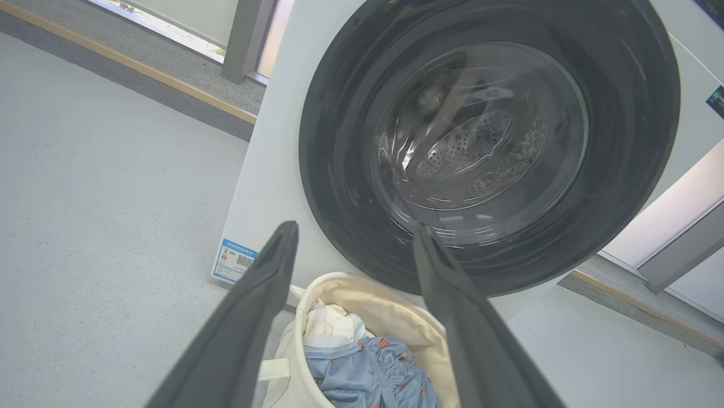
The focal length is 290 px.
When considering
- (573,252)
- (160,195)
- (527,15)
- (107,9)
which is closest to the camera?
(527,15)

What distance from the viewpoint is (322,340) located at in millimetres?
442

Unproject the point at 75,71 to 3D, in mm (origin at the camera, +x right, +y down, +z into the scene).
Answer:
(-1051, -484, 1008)

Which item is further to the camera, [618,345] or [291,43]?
[618,345]

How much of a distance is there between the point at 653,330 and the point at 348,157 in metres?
2.107

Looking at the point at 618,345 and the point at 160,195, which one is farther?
the point at 618,345

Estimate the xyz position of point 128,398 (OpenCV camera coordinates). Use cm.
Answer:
(-34.5, 28.8, 41.7)

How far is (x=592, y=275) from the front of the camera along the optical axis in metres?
1.411

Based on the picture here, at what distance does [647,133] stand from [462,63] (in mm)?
247

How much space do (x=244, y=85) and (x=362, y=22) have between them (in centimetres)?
104.2

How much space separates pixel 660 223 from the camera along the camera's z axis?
1584 millimetres

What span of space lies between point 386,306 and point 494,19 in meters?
0.476

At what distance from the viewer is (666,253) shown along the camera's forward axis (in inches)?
63.83

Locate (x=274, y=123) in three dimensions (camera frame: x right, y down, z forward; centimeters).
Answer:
(-12.5, -11.4, 41.2)

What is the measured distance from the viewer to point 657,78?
317 mm

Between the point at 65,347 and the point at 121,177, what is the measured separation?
455 mm

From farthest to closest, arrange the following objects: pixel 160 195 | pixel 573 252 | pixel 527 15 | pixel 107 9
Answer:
1. pixel 107 9
2. pixel 160 195
3. pixel 573 252
4. pixel 527 15

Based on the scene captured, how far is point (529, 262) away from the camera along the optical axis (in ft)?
1.562

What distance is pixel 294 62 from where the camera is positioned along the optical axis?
36.8 cm

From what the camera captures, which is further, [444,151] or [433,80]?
[444,151]

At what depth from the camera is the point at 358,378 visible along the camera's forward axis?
40.8cm

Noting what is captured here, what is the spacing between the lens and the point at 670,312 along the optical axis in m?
1.522

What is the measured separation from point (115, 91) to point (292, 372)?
1220mm
